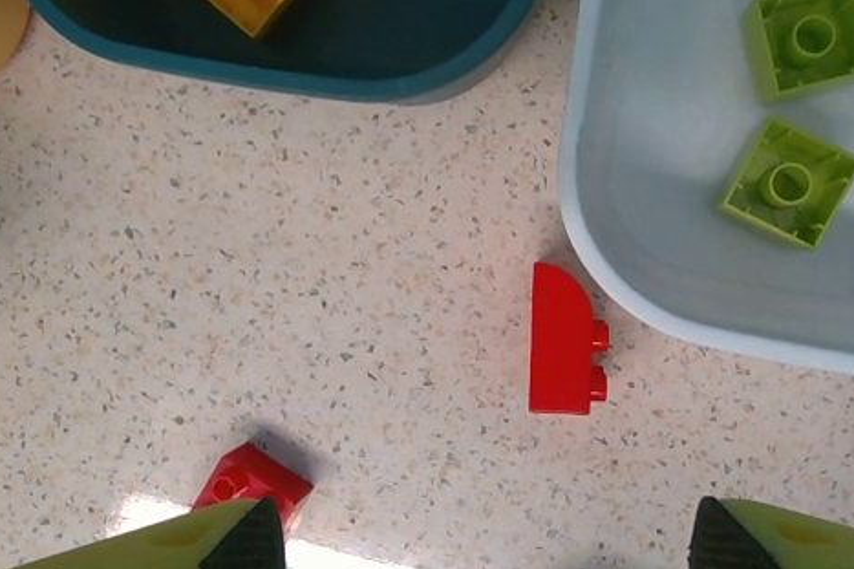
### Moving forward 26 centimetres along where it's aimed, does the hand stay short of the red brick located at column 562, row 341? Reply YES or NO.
NO.

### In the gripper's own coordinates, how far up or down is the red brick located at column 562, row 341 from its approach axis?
Down by 4.7 centimetres.

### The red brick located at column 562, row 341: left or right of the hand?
right

